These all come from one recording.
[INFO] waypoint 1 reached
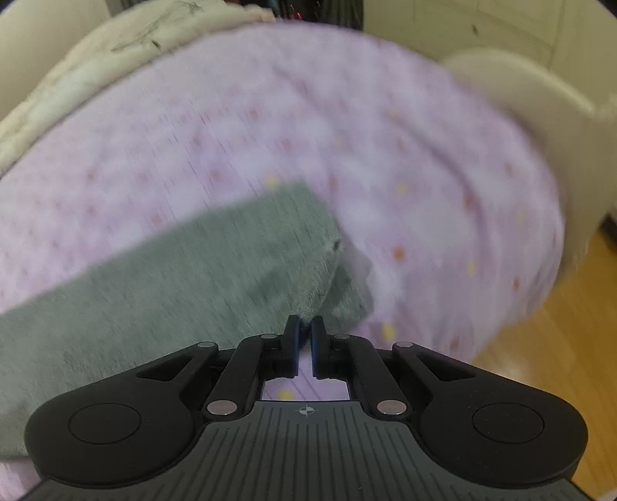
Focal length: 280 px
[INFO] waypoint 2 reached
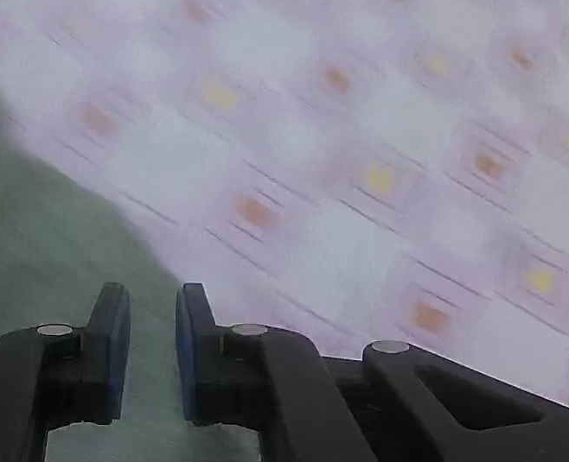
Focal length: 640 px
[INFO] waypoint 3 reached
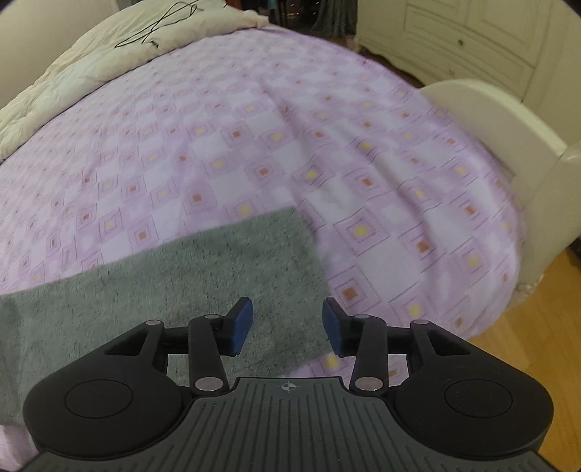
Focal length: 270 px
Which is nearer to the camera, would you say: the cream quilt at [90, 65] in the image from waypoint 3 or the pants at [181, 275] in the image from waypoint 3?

pants

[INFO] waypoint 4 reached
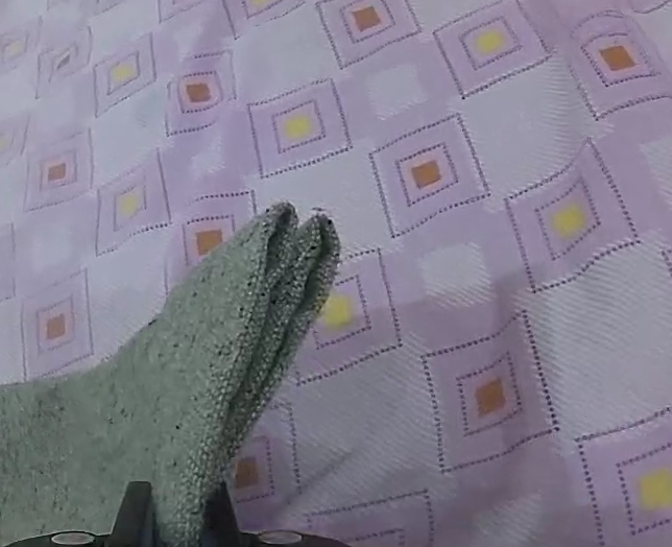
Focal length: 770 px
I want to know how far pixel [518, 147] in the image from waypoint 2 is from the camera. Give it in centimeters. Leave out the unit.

32.8

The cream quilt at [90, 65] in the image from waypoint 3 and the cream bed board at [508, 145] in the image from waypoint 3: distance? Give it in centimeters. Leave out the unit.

115.3

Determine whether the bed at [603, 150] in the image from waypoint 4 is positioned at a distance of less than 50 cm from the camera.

yes

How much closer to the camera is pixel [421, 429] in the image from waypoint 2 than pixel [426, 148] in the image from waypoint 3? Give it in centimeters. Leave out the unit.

22.4

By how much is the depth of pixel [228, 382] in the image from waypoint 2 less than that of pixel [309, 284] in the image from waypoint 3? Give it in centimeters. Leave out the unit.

13.5

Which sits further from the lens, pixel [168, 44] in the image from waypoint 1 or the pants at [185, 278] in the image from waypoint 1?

pixel [168, 44] in the image from waypoint 1

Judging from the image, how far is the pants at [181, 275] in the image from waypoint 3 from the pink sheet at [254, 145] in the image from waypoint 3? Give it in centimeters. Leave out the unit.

19.1

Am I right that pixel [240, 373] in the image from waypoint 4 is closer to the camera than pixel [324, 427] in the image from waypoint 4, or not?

yes

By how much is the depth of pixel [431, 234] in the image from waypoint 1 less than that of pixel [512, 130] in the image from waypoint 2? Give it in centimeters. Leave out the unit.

12.0

